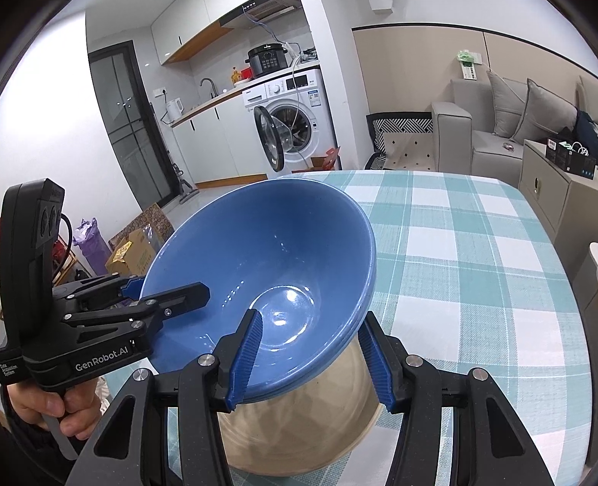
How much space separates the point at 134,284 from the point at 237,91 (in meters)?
1.88

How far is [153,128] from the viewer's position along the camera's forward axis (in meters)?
1.91

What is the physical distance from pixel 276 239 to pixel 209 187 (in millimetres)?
2543

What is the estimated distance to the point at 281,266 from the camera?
0.675 feet

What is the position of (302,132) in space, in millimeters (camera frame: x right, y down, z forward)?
(20, -755, 1470)

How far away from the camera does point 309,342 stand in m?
0.15

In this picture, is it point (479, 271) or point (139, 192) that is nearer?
point (479, 271)

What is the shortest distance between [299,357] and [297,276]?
0.236ft

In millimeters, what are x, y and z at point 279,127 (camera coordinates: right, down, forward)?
(-124, -713, 1310)

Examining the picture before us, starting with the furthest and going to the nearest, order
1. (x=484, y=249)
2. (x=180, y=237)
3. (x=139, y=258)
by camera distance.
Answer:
(x=139, y=258)
(x=484, y=249)
(x=180, y=237)

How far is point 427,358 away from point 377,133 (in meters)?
1.92

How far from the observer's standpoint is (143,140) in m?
1.89

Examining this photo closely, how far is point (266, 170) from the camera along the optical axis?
1862 mm

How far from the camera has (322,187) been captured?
16.8 cm

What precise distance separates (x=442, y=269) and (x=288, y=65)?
1.82 m

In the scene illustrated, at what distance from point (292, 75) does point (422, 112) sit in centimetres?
100.7

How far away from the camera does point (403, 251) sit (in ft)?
1.01

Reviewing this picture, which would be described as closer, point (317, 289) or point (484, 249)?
point (317, 289)

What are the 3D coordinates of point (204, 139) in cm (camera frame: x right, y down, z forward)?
(-94.3, -103.8, 202.5)

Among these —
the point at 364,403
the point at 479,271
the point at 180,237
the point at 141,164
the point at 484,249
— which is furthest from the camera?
the point at 141,164

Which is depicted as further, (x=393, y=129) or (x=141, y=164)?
(x=141, y=164)

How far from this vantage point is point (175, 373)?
0.231 feet

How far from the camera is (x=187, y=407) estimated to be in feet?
0.17
